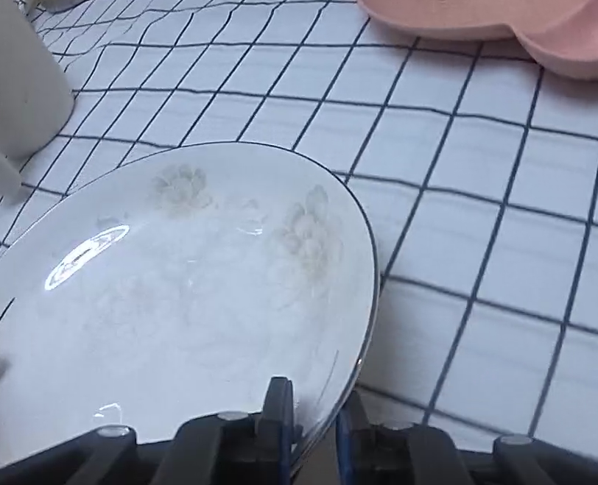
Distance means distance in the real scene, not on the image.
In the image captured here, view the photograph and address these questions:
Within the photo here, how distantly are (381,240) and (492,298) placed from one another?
2.28 inches

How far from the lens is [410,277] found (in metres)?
0.228

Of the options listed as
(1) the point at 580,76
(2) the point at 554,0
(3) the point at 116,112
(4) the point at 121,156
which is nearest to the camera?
(1) the point at 580,76

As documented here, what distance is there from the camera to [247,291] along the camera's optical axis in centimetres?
19.7

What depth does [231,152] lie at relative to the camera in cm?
21.5

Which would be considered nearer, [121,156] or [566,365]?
[566,365]

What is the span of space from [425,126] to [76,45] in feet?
1.232

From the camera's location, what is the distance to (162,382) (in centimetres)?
19.1

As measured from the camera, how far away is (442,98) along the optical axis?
0.906 ft

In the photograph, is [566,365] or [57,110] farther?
[57,110]

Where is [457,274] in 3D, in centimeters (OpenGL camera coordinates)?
(6.6, -1.3, -22.1)

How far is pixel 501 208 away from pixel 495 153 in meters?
0.032

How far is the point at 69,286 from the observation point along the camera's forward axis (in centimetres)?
22.6

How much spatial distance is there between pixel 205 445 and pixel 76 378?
13.9 cm

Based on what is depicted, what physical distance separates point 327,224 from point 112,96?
286 millimetres

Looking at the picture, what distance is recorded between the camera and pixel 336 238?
17.7 centimetres

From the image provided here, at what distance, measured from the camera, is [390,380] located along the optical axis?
207 millimetres

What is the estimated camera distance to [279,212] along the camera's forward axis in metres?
0.200

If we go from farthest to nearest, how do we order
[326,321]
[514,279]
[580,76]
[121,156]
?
[121,156] → [580,76] → [514,279] → [326,321]

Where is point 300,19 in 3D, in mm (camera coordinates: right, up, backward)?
(0, 156, -361)

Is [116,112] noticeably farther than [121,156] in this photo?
Yes

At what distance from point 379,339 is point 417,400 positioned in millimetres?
31

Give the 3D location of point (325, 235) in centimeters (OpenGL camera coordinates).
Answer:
(0.9, 0.2, -18.2)
